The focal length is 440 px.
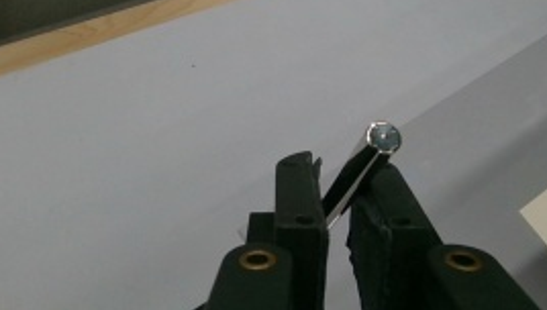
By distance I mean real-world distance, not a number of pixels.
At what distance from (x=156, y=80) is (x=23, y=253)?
0.13 metres

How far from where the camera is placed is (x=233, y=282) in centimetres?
6.6

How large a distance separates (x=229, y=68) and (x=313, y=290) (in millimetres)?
229

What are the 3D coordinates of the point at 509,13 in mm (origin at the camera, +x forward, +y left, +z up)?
(322, -174, 105)

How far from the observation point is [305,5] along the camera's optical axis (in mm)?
336

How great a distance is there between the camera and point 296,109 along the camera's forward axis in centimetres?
26.5

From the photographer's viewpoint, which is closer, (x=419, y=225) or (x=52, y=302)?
(x=419, y=225)

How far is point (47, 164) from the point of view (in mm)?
244

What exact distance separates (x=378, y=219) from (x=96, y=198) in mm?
183

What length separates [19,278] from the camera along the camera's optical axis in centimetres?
20.1

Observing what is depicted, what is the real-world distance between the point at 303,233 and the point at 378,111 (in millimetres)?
197

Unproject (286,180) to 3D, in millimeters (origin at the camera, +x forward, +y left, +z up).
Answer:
(96, -3, -6)

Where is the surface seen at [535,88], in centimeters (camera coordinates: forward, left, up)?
(26.9, -16.2, 4.1)

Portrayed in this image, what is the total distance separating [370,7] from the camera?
0.33 metres

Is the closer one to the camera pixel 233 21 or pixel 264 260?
pixel 264 260

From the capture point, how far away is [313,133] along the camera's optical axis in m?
0.25

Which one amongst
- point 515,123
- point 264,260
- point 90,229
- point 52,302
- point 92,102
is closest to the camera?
point 264,260

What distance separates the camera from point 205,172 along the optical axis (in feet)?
0.78

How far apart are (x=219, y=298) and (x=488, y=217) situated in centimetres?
18.7

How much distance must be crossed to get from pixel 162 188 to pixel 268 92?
0.09 metres

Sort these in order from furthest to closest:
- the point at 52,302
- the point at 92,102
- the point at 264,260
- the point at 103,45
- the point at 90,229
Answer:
the point at 103,45
the point at 92,102
the point at 90,229
the point at 52,302
the point at 264,260

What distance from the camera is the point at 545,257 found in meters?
0.20

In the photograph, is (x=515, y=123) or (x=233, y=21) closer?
(x=515, y=123)
